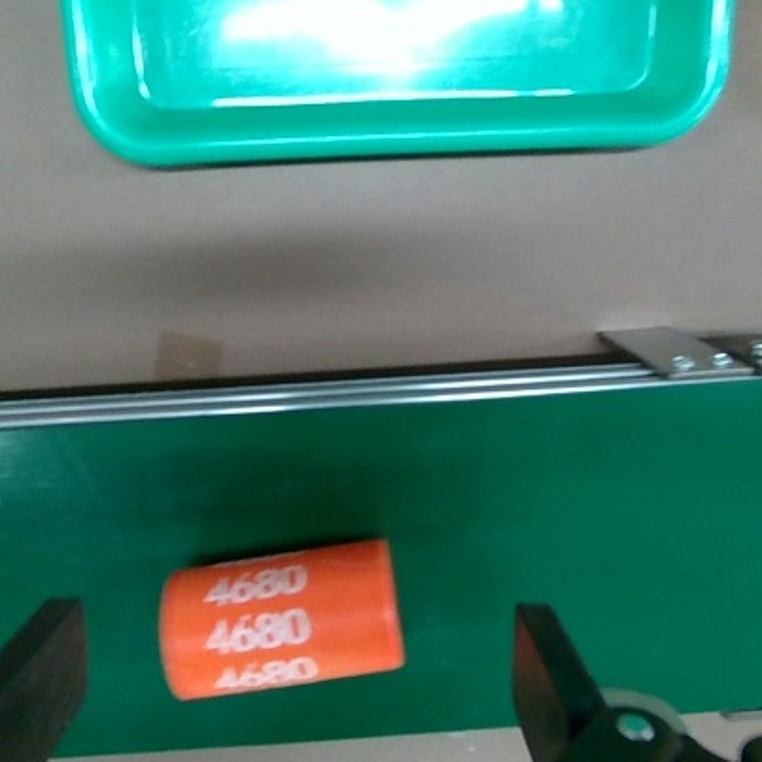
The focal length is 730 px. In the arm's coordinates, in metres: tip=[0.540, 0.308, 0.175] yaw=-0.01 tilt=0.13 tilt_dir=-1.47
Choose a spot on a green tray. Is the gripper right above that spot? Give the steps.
Green tray: at (401, 46)
Going straight down, the gripper lands at: (317, 447)
Gap right in the picture ≈ 0.036 m
Gap up in the picture ≈ 0.148 m
Picture right, in the arm's axes = (cos(yaw), sin(yaw)) = (cos(-0.01), sin(-0.01)) = (1.000, -0.010)
Picture up, in the arm's axes = (-sin(yaw), cos(yaw)) = (0.010, 1.000)
Move = gap right × picture right + gap up × picture up = 0.036 × (1.000, -0.010) + 0.148 × (0.010, 1.000) = (0.037, 0.148) m
Target = tip + move = (0.540, 0.308) + (0.037, 0.148) = (0.577, 0.456) m
Length of the move = √(0.037² + 0.148²) = 0.153 m
Lined up (within 0.02 m)? 0.153 ≥ 0.02, so no
